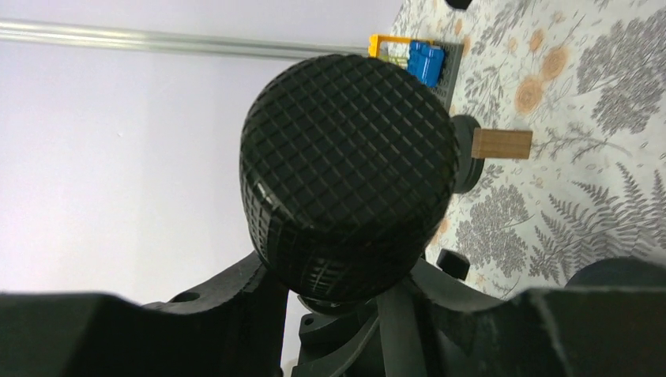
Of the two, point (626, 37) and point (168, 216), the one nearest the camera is point (626, 37).
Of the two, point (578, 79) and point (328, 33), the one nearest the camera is point (578, 79).
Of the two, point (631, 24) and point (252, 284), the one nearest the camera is point (252, 284).
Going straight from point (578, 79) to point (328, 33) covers 58.9 cm.
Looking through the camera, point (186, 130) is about 72.7 cm away.
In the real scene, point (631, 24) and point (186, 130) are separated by 71.4 cm, point to point.
